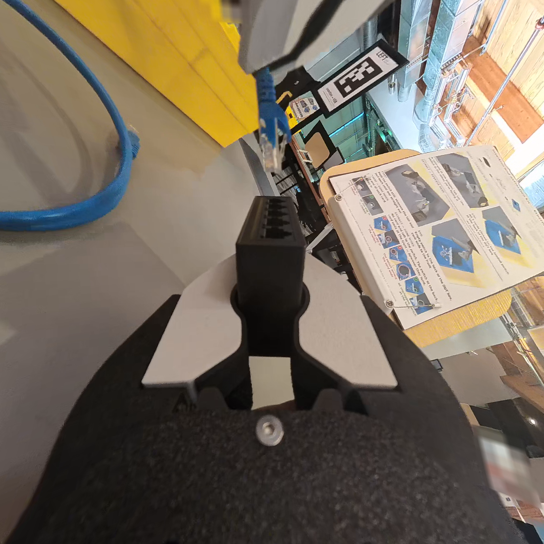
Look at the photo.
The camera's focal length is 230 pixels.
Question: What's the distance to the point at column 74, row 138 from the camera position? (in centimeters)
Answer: 14.9 centimeters

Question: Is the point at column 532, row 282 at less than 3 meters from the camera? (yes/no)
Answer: no

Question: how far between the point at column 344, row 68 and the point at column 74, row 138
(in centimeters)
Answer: 120.8 centimeters

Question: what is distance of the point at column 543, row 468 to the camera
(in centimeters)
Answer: 431.6 centimeters

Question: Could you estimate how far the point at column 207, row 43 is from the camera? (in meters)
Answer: 0.241 meters

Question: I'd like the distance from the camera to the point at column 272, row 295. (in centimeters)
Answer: 8.4 centimeters

